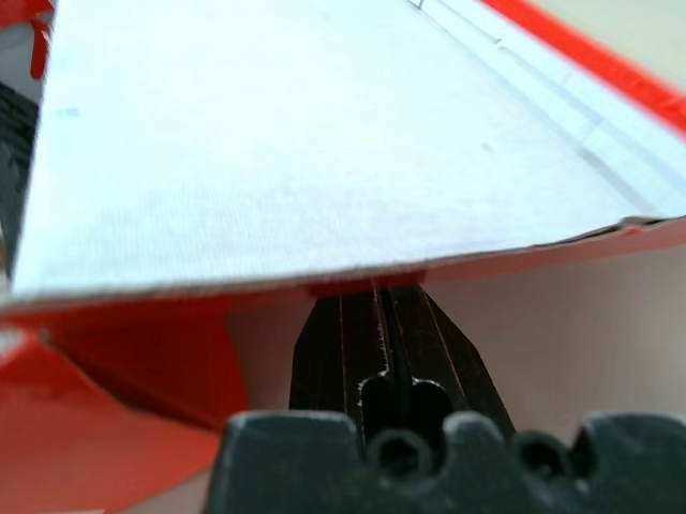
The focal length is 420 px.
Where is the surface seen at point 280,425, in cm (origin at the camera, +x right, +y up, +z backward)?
(-0.8, -2.2, -5.5)

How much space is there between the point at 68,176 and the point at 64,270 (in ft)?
0.074

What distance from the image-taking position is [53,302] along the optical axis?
6.8 cm

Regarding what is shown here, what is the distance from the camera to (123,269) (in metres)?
0.076

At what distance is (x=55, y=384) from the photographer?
0.234 ft

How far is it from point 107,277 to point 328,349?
41 mm

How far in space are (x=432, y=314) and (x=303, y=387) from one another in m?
0.025

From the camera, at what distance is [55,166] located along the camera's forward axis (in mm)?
83

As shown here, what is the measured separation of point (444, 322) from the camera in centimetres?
7.1

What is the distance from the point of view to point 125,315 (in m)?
0.078

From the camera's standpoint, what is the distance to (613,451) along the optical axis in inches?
2.09

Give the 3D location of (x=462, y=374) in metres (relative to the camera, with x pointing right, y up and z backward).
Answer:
(0.019, -0.018, -0.064)

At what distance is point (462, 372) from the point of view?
0.211ft

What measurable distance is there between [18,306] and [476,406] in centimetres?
7.2

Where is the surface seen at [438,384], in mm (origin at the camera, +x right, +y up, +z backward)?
(15, -19, -62)

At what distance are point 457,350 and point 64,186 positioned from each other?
0.079m

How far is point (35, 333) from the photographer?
0.214ft
